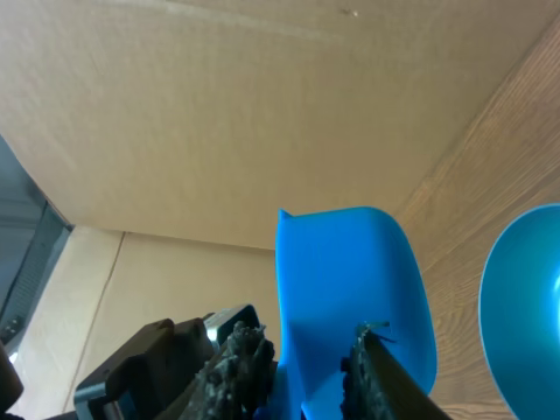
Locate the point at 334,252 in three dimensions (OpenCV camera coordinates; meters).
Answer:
(0.018, 0.014, 0.120)

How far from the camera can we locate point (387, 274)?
115 mm

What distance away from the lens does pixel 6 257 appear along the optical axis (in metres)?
2.37

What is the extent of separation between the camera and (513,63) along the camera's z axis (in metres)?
0.45

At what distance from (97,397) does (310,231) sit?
3.71 inches

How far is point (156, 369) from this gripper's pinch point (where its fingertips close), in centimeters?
9.6

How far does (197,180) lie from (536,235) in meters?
0.58

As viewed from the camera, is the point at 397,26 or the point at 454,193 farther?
the point at 454,193

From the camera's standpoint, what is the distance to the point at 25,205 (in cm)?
249.8

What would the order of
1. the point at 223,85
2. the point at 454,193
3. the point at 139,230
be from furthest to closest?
the point at 139,230 > the point at 454,193 > the point at 223,85

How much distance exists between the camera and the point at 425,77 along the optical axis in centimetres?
48.3

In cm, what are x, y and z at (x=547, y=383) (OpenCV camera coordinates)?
(21.5, 14.0, 28.5)

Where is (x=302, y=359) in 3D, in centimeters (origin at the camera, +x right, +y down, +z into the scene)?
(0.7, 4.1, 10.5)

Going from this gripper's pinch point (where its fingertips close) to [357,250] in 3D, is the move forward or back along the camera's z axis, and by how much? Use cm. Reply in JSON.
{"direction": "forward", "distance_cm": 2.4}

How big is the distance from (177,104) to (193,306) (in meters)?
0.54

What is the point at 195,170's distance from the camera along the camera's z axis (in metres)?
0.70

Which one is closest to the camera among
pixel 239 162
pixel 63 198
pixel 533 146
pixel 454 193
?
pixel 533 146

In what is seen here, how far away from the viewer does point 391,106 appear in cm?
53.3

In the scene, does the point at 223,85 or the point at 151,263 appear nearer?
the point at 223,85

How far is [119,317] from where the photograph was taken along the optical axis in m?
0.92

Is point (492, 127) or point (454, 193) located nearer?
point (492, 127)

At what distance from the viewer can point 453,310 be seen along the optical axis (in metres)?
0.54

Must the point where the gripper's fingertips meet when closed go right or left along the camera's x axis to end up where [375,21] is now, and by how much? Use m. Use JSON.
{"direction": "right", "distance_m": 0.102}

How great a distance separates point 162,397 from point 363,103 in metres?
0.47

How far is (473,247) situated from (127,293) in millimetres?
784

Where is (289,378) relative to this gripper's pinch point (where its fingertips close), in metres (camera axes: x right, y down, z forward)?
(-0.005, 0.010, 0.005)

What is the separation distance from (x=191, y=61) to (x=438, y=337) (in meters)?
0.54
